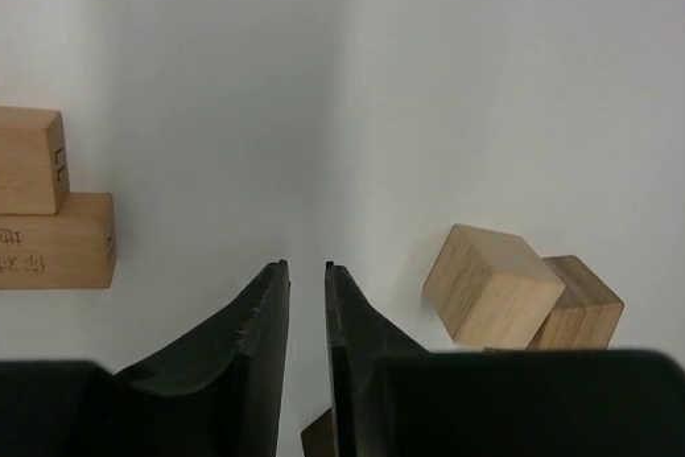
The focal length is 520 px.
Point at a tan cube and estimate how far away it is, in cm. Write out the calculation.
Position in the image: (491, 291)
Opposite edges: (436, 263), (544, 318)
Size in pixels = sqrt((544 - 436)^2 + (318 - 263)^2) = 121 px
Actual size ≈ 4.0 cm
Depth = focal length * actual size / size in pixels = 520 * 4.0 / 121 = 17.2 cm
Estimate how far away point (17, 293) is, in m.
0.161
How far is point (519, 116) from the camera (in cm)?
16.5
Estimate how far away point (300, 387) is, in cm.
20.8
